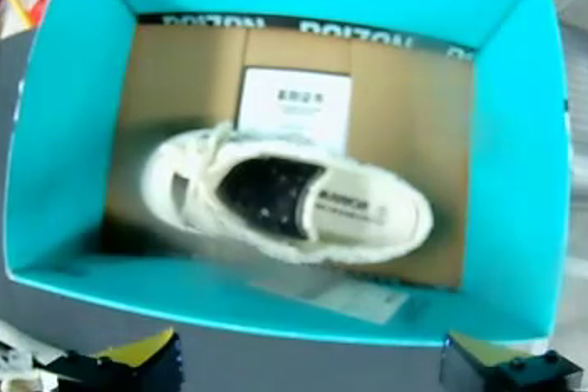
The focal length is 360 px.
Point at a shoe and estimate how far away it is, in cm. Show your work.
Location: (288, 198)
Opposite edges: (270, 255), (304, 143)
Size in pixels = √((304 - 270)² + (255 - 143)²) = 117 px
True size ≈ 8.3 cm
Depth = focal length · true size / size in pixels = 360 · 8.3 / 117 = 25.5 cm
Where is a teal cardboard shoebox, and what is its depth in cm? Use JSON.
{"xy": [474, 0], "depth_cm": 25.3}
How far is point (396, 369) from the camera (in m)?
0.349
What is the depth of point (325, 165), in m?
0.271
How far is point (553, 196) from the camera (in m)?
0.213
